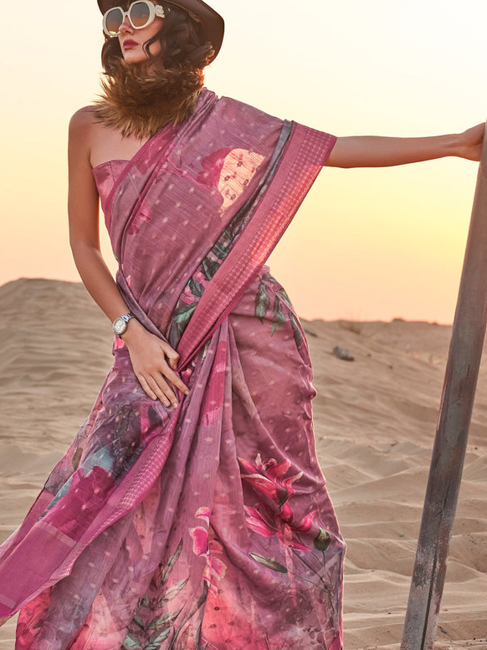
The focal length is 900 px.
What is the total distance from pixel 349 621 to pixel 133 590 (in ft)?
4.97

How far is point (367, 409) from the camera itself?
9694 millimetres

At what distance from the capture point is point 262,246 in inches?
105

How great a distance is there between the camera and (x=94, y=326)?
1179 cm

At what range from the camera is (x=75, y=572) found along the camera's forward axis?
241 cm

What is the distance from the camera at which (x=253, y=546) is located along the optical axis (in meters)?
2.53

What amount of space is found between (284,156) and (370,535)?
2845 millimetres

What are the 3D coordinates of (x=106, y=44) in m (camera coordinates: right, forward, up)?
(-0.42, 2.76, 0.85)

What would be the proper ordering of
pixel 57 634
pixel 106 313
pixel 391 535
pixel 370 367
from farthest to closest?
pixel 370 367 → pixel 391 535 → pixel 106 313 → pixel 57 634

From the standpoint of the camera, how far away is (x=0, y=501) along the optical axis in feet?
17.7

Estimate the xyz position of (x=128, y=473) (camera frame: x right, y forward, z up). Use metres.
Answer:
(-0.32, 2.49, -0.41)

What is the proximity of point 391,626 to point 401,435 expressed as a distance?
540 centimetres

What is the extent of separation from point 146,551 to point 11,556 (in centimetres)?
36

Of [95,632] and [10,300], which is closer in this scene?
[95,632]

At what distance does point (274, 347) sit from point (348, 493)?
3.38 m

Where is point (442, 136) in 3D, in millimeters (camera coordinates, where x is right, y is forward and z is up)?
(551, 2534, 521)

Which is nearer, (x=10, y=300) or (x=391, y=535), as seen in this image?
(x=391, y=535)

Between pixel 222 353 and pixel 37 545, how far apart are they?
738mm

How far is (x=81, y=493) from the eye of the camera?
2449mm

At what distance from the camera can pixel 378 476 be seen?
6.48 m

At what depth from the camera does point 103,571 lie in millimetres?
2398

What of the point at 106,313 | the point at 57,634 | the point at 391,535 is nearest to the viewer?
the point at 57,634

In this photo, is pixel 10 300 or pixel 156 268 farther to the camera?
pixel 10 300
